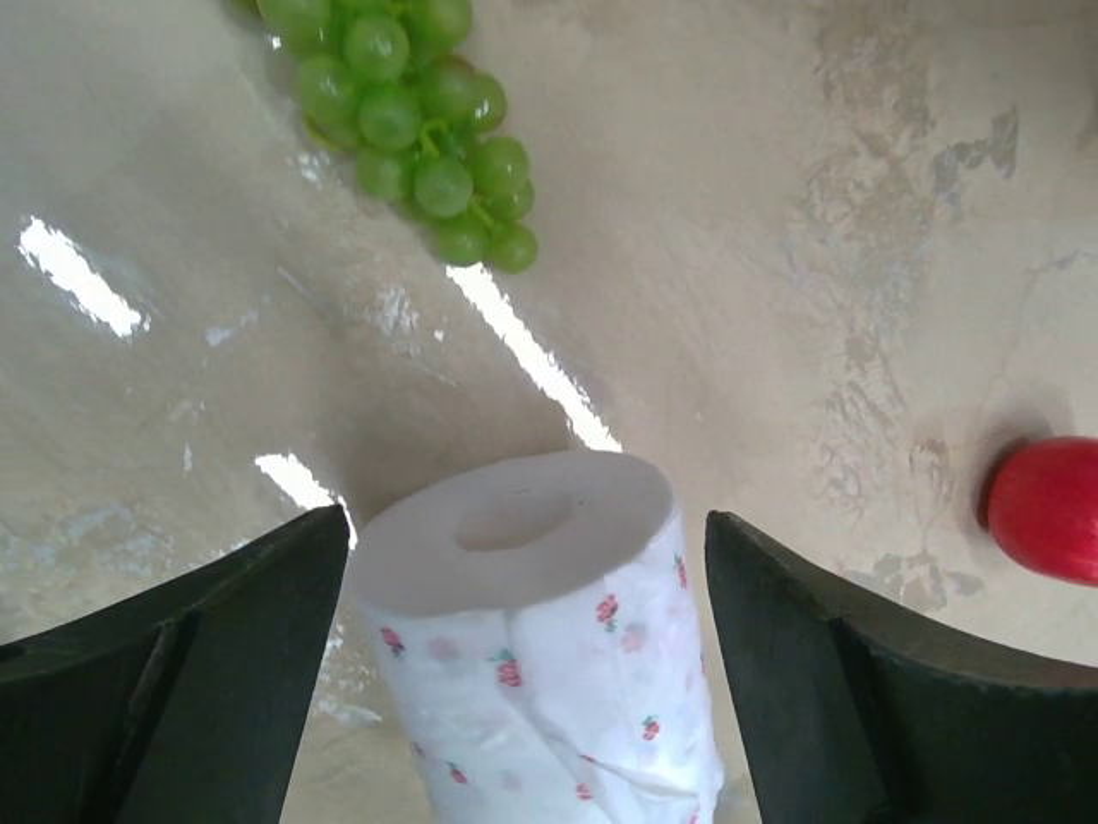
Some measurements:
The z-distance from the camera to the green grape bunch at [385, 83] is 189 mm.
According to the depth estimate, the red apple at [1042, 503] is 334 mm from the camera.
